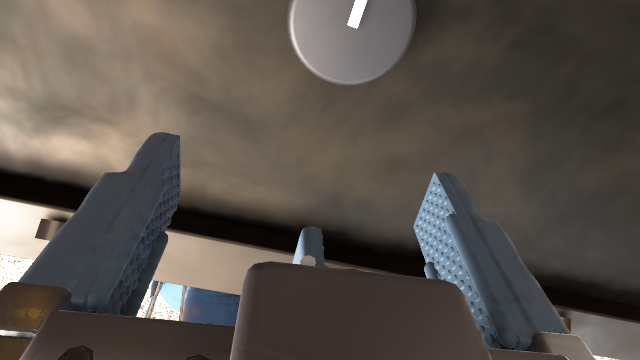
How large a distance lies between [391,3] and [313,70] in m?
0.057

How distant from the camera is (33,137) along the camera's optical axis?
0.287 m

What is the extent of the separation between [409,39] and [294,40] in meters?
0.067

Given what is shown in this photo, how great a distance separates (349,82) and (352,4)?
0.146 ft

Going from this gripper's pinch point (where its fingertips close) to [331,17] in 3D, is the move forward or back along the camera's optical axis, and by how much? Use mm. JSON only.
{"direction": "forward", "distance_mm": 69}

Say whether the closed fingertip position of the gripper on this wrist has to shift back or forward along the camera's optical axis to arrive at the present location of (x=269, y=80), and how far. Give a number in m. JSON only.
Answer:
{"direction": "forward", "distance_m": 0.114}

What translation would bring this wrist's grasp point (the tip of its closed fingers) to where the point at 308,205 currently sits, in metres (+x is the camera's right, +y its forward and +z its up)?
(-0.004, 0.173, -0.019)

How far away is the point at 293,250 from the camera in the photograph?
329 millimetres

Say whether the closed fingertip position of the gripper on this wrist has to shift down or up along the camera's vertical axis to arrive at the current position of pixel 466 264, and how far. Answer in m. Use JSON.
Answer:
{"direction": "down", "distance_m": 0.023}

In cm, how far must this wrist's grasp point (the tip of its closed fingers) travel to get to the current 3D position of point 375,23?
12.1

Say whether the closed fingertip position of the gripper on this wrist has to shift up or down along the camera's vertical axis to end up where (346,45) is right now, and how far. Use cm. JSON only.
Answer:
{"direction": "up", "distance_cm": 8.0}

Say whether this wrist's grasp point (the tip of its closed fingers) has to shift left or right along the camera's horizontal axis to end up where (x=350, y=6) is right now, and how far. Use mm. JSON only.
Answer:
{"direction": "right", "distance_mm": 22}

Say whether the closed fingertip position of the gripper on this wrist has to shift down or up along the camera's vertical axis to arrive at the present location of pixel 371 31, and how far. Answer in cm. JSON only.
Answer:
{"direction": "up", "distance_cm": 8.7}

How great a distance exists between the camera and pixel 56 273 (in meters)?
0.085

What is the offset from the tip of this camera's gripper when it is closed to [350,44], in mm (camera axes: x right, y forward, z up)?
(23, 78, 80)

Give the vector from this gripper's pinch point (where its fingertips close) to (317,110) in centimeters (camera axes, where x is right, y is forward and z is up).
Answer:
(0.4, 12.7, 5.0)

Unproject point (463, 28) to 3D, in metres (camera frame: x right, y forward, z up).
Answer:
(0.092, 0.259, 0.097)

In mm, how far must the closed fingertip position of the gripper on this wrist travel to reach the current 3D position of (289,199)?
170

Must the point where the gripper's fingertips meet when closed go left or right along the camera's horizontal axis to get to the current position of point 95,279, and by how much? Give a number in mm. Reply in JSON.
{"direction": "left", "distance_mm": 42}

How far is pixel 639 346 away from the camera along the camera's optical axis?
420mm
